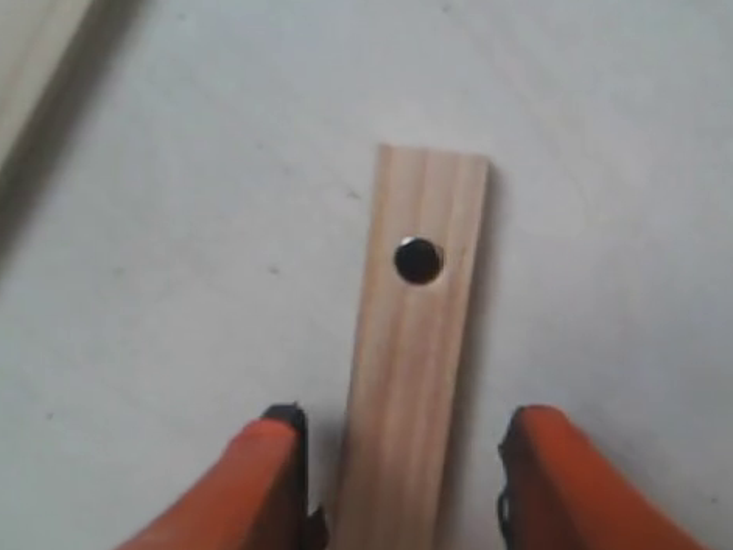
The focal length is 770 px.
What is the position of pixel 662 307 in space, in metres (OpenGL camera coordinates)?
(0.049, -0.005, -0.126)

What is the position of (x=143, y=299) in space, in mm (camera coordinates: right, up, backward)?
(-36, -4, -128)

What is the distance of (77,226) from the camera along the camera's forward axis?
4.94 inches

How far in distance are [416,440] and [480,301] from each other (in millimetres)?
25

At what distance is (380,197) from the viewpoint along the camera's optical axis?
11.5 centimetres

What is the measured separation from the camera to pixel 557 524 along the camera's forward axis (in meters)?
0.092

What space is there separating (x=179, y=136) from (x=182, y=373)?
0.128 ft

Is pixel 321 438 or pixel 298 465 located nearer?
pixel 298 465

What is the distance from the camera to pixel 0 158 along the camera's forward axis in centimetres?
12.3

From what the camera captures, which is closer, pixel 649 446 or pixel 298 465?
pixel 298 465

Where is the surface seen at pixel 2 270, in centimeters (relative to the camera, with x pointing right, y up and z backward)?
(-5.8, 0.1, -12.7)

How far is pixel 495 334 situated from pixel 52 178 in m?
0.075

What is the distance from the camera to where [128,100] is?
0.397ft

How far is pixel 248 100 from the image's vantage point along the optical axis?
4.73 inches

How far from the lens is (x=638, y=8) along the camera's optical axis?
11.5 cm

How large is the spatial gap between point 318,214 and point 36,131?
45 mm

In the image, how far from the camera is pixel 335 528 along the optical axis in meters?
0.125

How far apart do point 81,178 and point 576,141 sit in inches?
3.08

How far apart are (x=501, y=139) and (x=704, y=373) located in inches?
2.08

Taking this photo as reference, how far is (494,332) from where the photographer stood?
12.7 cm
